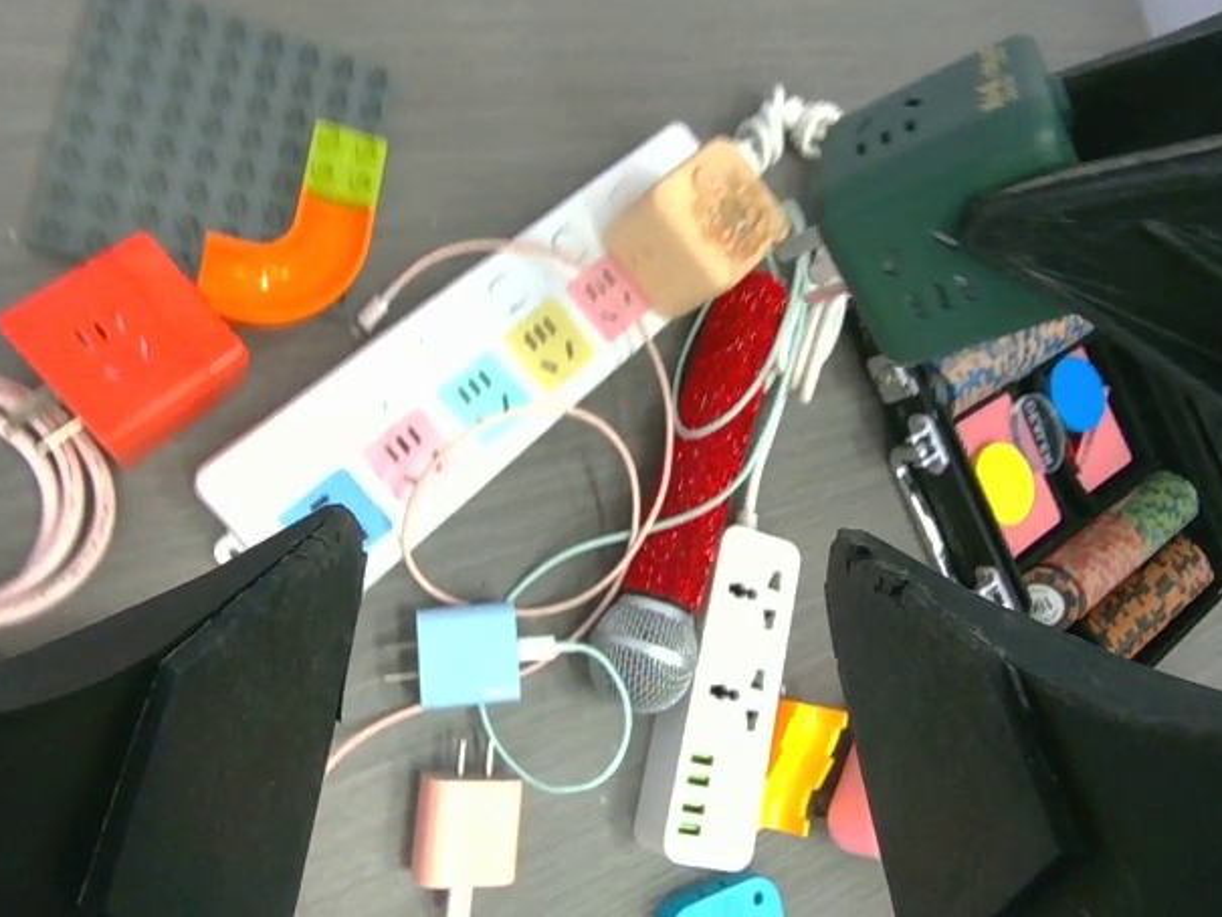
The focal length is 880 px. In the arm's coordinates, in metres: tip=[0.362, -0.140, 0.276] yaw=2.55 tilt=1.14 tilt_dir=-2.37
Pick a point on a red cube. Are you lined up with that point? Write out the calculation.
Red cube: at (124, 342)
Spot straight below the gripper: (356, 599)
Offset right in the picture ≈ -0.096 m
Offset up in the picture ≈ 0.085 m
Picture right, in the arm's axes = (cos(yaw), sin(yaw)) = (cos(2.55), sin(2.55)) = (-0.830, 0.558)
Picture up, in the arm's axes = (-sin(yaw), cos(yaw)) = (-0.558, -0.830)
Move = offset right × picture right + offset up × picture up = -0.096 × (-0.830, 0.558) + 0.085 × (-0.558, -0.830) = (0.032, -0.124) m
Goal = tip + move = (0.362, -0.140) + (0.032, -0.124) = (0.394, -0.264) m
Distance to move = √(0.032² + (-0.124)²) = 0.128 m
Lined up (within 0.02 m)? 0.128 ≥ 0.02, so no
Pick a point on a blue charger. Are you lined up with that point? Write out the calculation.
Blue charger: at (467, 655)
Spot straight below the gripper: (356, 599)
Offset right in the picture ≈ 0.042 m
Offset up in the picture ≈ -0.023 m
Picture right, in the arm's axes = (cos(yaw), sin(yaw)) = (cos(2.55), sin(2.55)) = (-0.830, 0.558)
Picture up, in the arm's axes = (-sin(yaw), cos(yaw)) = (-0.558, -0.830)
Move = offset right × picture right + offset up × picture up = 0.042 × (-0.830, 0.558) + (-0.023) × (-0.558, -0.830) = (-0.022, 0.043) m
Goal = tip + move = (0.362, -0.140) + (-0.022, 0.043) = (0.340, -0.097) m
Distance to move = √((-0.022)² + 0.043²) = 0.048 m
Lined up (within 0.02 m)? 0.048 ≥ 0.02, so no
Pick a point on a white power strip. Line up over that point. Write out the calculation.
White power strip: at (447, 380)
Spot straight below the gripper: (356, 599)
Offset right in the picture ≈ 0.027 m
Offset up in the picture ≈ 0.094 m
Picture right, in the arm's axes = (cos(yaw), sin(yaw)) = (cos(2.55), sin(2.55)) = (-0.830, 0.558)
Picture up, in the arm's axes = (-sin(yaw), cos(yaw)) = (-0.558, -0.830)
Move = offset right × picture right + offset up × picture up = 0.027 × (-0.830, 0.558) + 0.094 × (-0.558, -0.830) = (-0.075, -0.063) m
Goal = tip + move = (0.362, -0.140) + (-0.075, -0.063) = (0.287, -0.203) m
Distance to move = √((-0.075)² + (-0.063)²) = 0.098 m
Lined up before moving (within 0.02 m)? 0.098 ≥ 0.02, so no
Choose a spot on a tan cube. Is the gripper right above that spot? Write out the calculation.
Tan cube: at (697, 227)
Spot straight below the gripper: (356, 599)
Offset right in the picture ≈ 0.121 m
Offset up in the picture ≈ 0.160 m
Picture right, in the arm's axes = (cos(yaw), sin(yaw)) = (cos(2.55), sin(2.55)) = (-0.830, 0.558)
Picture up, in the arm's axes = (-sin(yaw), cos(yaw)) = (-0.558, -0.830)
Move = offset right × picture right + offset up × picture up = 0.121 × (-0.830, 0.558) + 0.160 × (-0.558, -0.830) = (-0.190, -0.065) m
Goal = tip + move = (0.362, -0.140) + (-0.190, -0.065) = (0.172, -0.205) m
Distance to move = √((-0.190)² + (-0.065)²) = 0.201 m
Lined up (within 0.02 m)? 0.201 ≥ 0.02, so no
